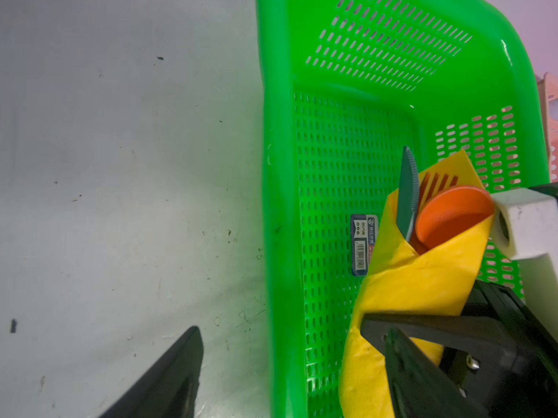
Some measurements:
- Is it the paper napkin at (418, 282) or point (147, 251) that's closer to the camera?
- the paper napkin at (418, 282)
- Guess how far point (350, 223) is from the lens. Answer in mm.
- approx. 227 millimetres
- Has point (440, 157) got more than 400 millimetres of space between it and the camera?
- no
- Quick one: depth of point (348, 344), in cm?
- approx. 17.8 centimetres
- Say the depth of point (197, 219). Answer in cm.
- approx. 18.3 centimetres
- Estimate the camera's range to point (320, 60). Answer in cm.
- approx. 20.2 centimetres
